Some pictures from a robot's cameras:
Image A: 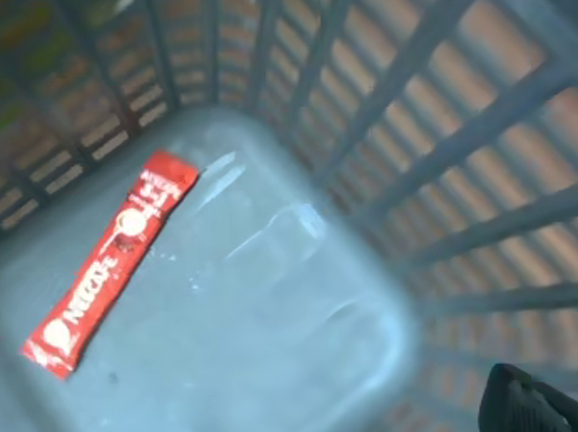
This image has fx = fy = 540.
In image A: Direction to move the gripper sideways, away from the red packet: right.
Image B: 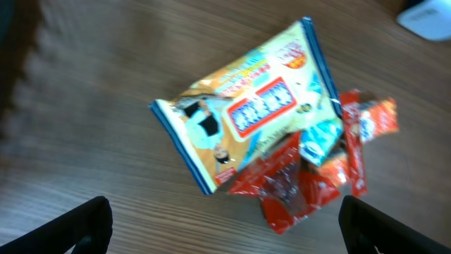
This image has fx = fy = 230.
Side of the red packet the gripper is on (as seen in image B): left
